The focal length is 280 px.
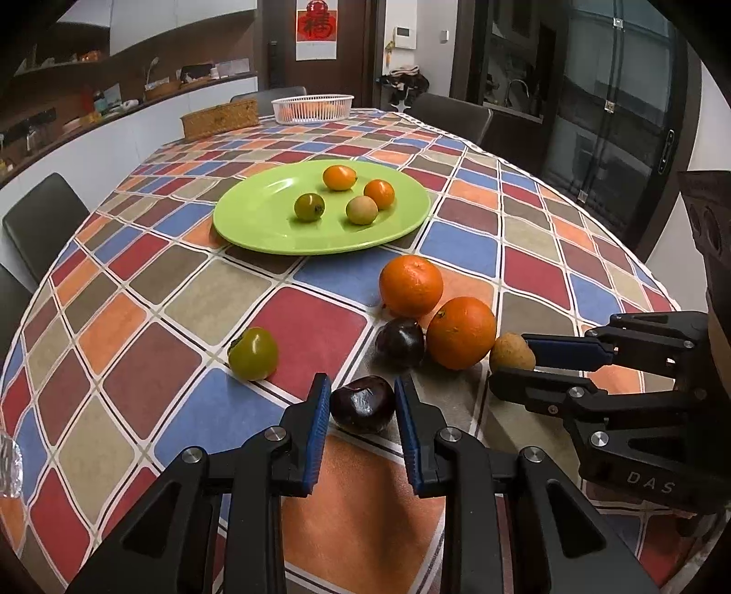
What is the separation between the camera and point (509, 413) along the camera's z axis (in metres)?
0.135

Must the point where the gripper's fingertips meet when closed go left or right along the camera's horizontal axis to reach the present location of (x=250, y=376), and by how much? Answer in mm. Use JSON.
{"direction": "left", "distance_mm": 58}

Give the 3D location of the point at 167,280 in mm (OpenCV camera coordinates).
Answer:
(-168, -26, 200)

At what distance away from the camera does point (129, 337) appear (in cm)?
15.7

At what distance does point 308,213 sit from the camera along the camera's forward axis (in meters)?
0.238

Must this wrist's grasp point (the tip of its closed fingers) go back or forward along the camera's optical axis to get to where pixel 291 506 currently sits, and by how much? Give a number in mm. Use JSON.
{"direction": "back", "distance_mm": 29}

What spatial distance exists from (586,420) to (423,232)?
21.4 cm

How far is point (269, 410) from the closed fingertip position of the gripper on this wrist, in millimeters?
51

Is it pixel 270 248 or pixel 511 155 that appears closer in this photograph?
pixel 270 248

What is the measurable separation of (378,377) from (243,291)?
0.124 m

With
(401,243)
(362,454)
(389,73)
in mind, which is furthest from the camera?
(389,73)

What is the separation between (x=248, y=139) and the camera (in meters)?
0.556

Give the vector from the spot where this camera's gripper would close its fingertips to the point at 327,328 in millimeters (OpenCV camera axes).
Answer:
(-21, -24, 41)

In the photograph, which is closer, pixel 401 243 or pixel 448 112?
pixel 401 243

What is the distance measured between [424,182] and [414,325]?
271 millimetres

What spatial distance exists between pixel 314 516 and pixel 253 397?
2.74 inches

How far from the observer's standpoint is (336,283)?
0.200 m

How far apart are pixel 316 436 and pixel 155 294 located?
0.197 meters

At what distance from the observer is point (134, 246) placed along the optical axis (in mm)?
240

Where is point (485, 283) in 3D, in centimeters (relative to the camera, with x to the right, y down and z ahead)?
(9.8, -2.2, 20.8)

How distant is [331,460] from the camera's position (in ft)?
0.388

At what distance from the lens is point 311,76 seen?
1653 mm

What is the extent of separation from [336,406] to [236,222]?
0.201 metres

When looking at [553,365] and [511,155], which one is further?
[511,155]

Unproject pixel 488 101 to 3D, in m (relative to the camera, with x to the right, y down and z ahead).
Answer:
(1.103, -1.832, 1.775)

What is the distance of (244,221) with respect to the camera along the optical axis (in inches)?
9.38

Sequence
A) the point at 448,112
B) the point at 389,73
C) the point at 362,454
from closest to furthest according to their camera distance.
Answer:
the point at 362,454 → the point at 448,112 → the point at 389,73
